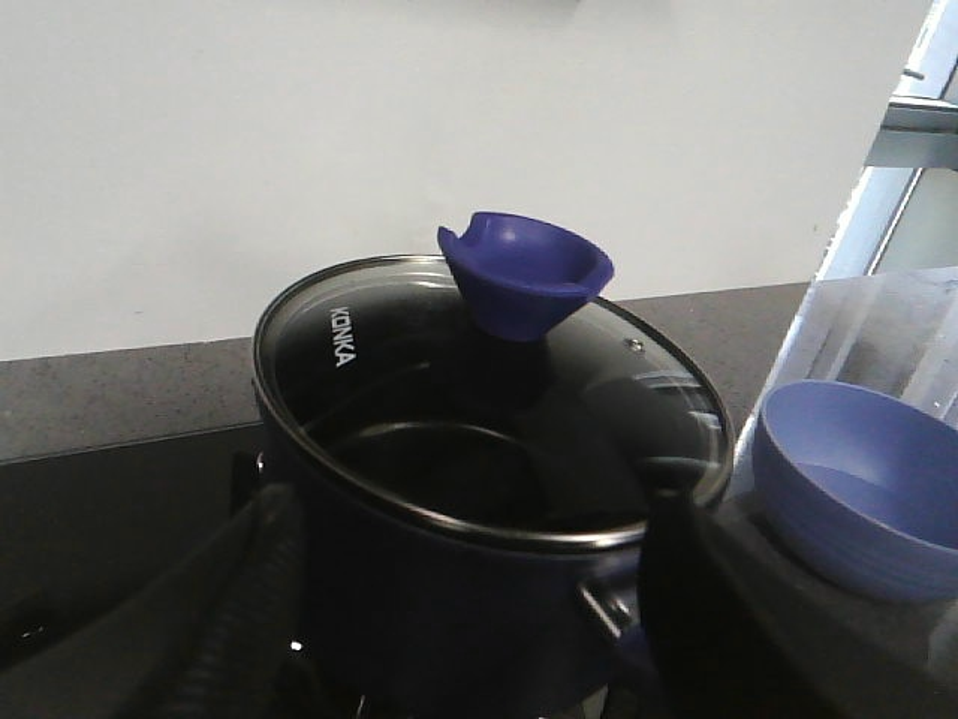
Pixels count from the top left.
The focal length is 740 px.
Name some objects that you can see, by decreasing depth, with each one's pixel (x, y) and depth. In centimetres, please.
blue bowl: [861, 484], 47.4 cm
black stove: [84, 535], 34.7 cm
blue bowl: [485, 234], 25.4 cm
dark blue pot: [418, 620], 21.0 cm

